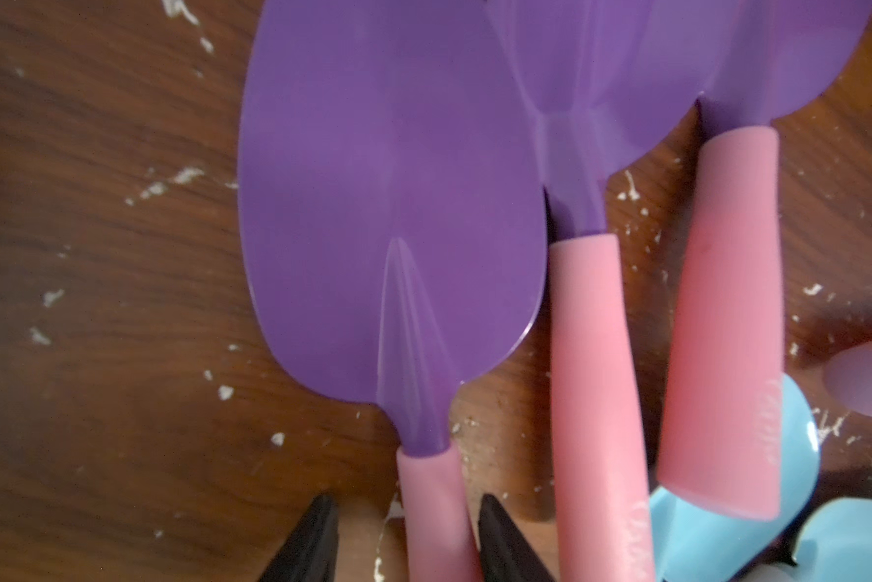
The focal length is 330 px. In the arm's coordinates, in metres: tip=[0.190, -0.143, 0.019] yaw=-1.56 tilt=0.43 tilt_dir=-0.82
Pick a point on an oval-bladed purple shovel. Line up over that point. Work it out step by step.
Oval-bladed purple shovel: pixel (389, 197)
Spot straight below the gripper: (401, 496)
Error right in the picture ≈ -0.001 m
Error up in the picture ≈ 0.078 m
Picture right, in the arm's axes = (cos(yaw), sin(yaw)) = (cos(-1.56), sin(-1.56)) = (0.011, -1.000)
Picture up, in the arm's axes = (-sin(yaw), cos(yaw)) = (1.000, 0.011)
Move = error right × picture right + error up × picture up = -0.001 × (0.011, -1.000) + 0.078 × (1.000, 0.011) = (0.078, 0.002) m
Target = tip + move = (0.190, -0.143) + (0.078, 0.002) = (0.268, -0.141) m
Distance to move = √(0.078² + 0.002²) = 0.078 m
Already lined up (within 0.02 m)? 0.078 ≥ 0.02, so no
